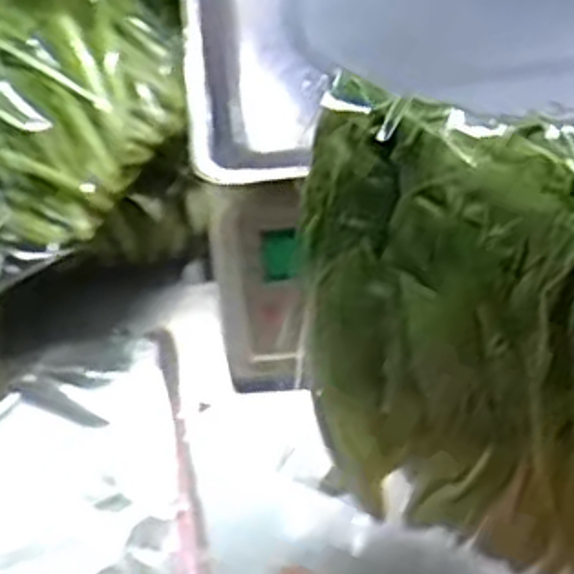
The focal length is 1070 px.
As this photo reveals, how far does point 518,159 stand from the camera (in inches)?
15.60

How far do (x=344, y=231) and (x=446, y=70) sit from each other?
21.8 cm

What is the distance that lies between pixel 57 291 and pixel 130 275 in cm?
4.5

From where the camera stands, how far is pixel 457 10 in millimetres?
643

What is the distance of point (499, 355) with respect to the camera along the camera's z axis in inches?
16.25

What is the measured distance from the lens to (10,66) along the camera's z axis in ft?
1.808

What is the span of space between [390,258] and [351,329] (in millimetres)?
39

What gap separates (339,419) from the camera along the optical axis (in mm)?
481

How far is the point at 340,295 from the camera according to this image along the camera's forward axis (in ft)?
1.456

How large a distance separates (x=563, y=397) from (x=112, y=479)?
0.279m

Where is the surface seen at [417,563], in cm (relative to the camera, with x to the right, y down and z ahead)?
(7.0, 14.7, 58.2)

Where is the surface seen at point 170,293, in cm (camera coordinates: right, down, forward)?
(-7.1, 0.4, 65.5)

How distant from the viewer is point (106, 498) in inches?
23.12

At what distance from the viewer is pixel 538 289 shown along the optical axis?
0.399m

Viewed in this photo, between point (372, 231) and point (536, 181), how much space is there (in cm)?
7.0

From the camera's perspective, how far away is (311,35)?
63.6 centimetres

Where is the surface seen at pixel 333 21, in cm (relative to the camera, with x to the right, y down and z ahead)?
(2.8, -16.2, 64.6)
